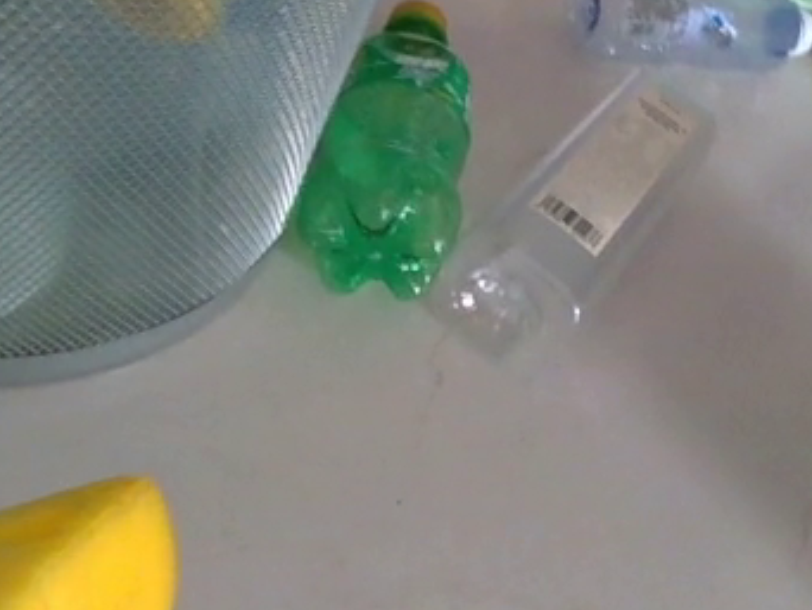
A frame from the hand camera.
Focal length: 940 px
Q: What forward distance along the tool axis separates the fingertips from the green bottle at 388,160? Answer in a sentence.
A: The remaining forward travel before the fingers are even with the green bottle at 388,160 is 25.1 cm.
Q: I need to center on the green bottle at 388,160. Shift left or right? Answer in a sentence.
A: The side of the gripper that the green bottle at 388,160 is on is the left.
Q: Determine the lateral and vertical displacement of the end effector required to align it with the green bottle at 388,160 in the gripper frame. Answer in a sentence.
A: The in-plane displacement from the gripper axis to the green bottle at 388,160 amounts to 5.5 cm left and 7.5 cm down.
